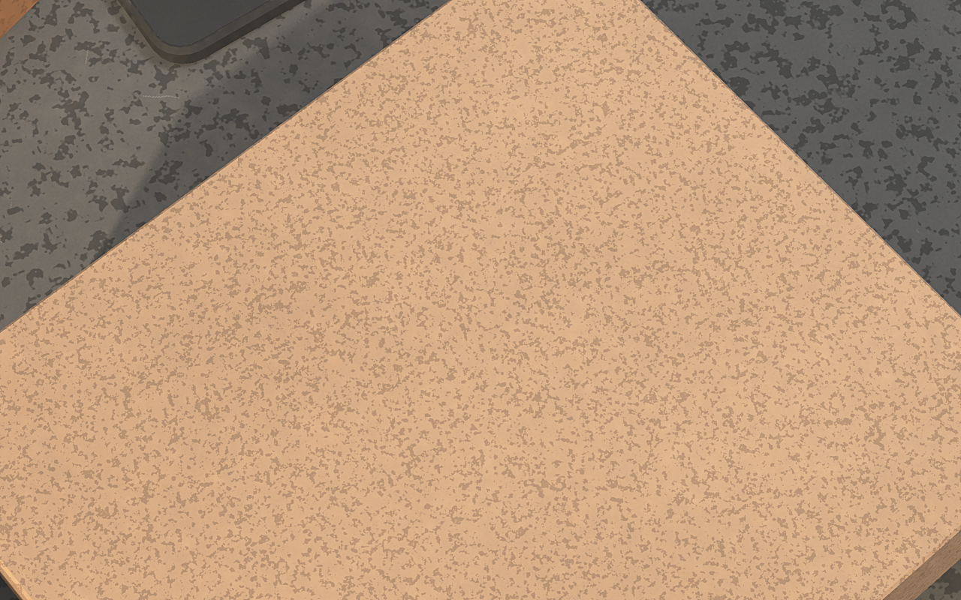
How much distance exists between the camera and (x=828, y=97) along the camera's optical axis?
0.605m

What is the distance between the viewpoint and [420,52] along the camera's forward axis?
0.527 meters

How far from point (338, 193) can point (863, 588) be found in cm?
15.0

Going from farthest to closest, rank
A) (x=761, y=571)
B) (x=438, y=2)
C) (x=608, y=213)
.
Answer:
(x=438, y=2)
(x=608, y=213)
(x=761, y=571)

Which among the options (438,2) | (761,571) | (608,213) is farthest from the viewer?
(438,2)

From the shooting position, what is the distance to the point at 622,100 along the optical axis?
522mm

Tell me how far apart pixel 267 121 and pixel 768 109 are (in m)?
0.138

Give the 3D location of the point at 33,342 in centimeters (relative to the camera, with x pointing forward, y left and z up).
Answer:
(49.7, 10.1, -1.0)

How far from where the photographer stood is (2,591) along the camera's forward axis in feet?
1.797

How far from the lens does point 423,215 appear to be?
1.673ft

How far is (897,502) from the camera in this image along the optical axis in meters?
0.484

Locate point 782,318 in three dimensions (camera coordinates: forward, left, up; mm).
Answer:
(501, -69, -4)

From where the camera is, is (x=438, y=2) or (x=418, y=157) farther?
(x=438, y=2)

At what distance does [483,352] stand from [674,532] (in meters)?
0.059

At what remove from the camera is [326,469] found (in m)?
0.486

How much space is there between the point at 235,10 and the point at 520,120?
12.0cm

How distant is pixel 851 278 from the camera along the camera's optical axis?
50.5 cm

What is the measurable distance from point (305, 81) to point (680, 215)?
5.50 inches

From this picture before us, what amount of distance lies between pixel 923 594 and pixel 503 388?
0.432 ft

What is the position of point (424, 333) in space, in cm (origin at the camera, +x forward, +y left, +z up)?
(49.8, 1.3, -0.8)

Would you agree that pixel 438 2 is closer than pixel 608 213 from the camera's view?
No

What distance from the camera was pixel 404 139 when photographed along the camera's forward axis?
1.698ft
